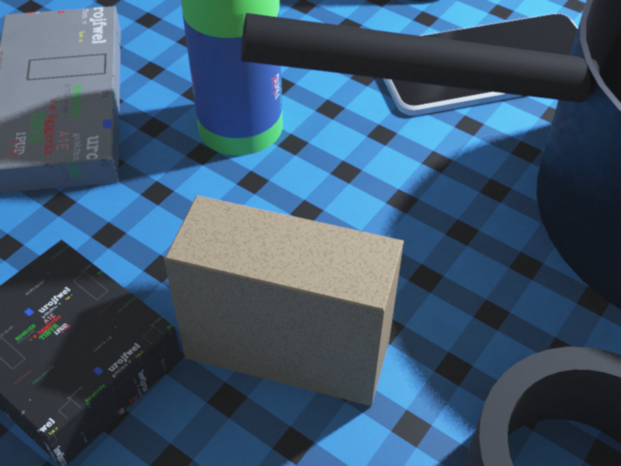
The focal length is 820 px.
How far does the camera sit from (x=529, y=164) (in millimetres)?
516

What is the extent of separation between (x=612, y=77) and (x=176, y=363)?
324mm

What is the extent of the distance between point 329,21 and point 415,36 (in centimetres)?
23.3

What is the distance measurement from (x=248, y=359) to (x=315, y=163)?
0.16m

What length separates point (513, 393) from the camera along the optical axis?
0.36 meters

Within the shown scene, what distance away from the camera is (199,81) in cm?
48.4

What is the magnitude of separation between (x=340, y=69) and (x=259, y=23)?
0.04m

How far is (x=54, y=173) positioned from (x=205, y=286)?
6.81 inches

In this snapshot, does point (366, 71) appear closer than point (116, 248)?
Yes

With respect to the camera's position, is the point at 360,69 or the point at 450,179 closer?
the point at 360,69

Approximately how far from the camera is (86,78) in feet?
1.75

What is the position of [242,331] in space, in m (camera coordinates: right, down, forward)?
(-0.032, 0.046, 0.388)

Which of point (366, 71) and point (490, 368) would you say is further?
point (490, 368)

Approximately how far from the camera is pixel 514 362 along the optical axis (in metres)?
0.42

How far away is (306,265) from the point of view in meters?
0.36

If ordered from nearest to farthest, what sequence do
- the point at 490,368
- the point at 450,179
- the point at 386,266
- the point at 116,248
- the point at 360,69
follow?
the point at 386,266 → the point at 360,69 → the point at 490,368 → the point at 116,248 → the point at 450,179

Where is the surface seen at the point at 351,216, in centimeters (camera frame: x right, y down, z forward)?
(2.4, -1.0, 48.8)

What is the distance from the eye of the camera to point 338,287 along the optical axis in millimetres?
350

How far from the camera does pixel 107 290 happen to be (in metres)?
0.41

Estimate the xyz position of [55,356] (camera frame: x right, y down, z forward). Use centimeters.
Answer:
(-12.1, 5.8, 39.0)

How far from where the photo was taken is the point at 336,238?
1.204 feet

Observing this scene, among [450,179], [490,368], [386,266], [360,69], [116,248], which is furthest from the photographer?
[450,179]

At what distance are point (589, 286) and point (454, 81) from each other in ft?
0.48
